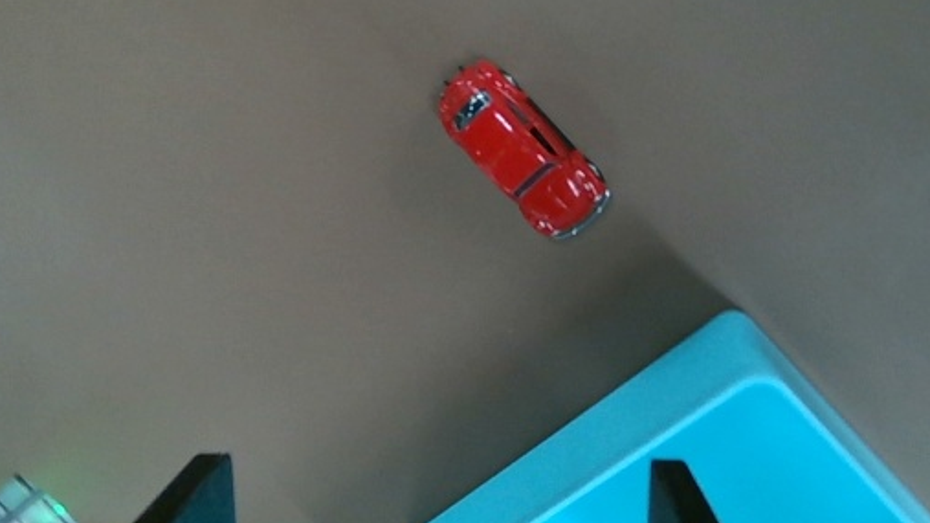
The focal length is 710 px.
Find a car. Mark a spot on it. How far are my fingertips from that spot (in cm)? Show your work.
Where the fingertips would meet: pixel (447, 474), depth ≈ 16.4 cm
Car: pixel (492, 120), depth ≈ 37.9 cm
Ahead = object depth - fingertip depth = 37.9 - 16.4 = 21.5 cm
Right of the fingertips ≈ 1.0 cm
Down from the fingertips ≈ -11.1 cm
Total distance = sqrt(ahead^2 + right^2 + down^2) = sqrt(21.5^2 + 1.0^2 + (-11.1)^2) = 24.2 cm
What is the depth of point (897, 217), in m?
0.384
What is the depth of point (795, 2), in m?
0.364
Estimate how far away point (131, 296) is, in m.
0.475
